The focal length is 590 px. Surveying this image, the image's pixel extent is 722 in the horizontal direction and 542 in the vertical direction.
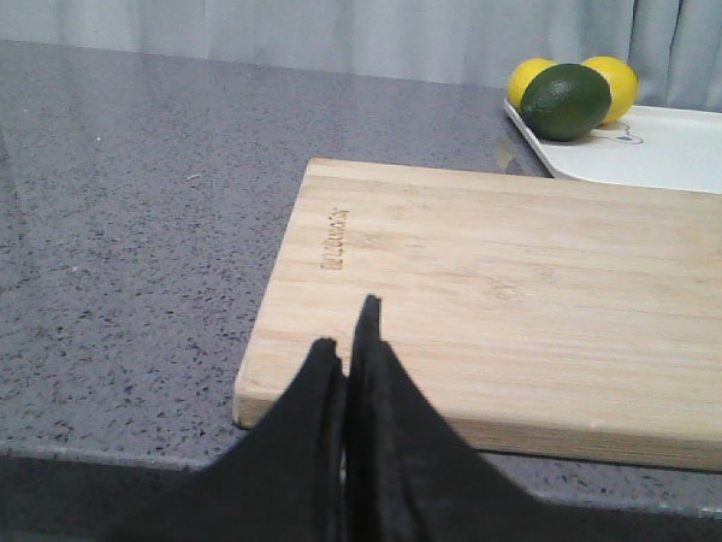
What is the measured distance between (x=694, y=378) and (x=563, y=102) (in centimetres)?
33.7

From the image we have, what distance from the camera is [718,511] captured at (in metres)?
0.19

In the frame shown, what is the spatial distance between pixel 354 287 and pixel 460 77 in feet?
1.84

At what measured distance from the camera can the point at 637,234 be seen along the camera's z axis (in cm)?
33.3

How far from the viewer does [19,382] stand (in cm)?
21.4

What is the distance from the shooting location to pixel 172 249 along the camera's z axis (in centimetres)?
30.7

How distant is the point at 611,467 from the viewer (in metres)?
0.20

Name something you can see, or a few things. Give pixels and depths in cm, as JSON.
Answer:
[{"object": "lemon", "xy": [615, 84], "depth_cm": 55.8}, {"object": "cream tray", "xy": [657, 148], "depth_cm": 54.4}]

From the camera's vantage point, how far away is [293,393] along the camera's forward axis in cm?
9.8

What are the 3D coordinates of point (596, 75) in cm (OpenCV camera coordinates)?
(20.6, -17.1, 51.5)

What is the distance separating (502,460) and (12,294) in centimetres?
21.5

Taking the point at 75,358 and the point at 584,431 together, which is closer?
the point at 584,431

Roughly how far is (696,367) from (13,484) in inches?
9.55

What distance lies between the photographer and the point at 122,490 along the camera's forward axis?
0.628 feet

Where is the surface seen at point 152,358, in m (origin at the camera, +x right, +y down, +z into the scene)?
(-0.081, 0.034, 0.231)

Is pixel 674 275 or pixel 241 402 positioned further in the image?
pixel 674 275

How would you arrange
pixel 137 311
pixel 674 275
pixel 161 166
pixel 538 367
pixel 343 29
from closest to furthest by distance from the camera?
pixel 538 367 → pixel 137 311 → pixel 674 275 → pixel 161 166 → pixel 343 29

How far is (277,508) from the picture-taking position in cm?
6.3
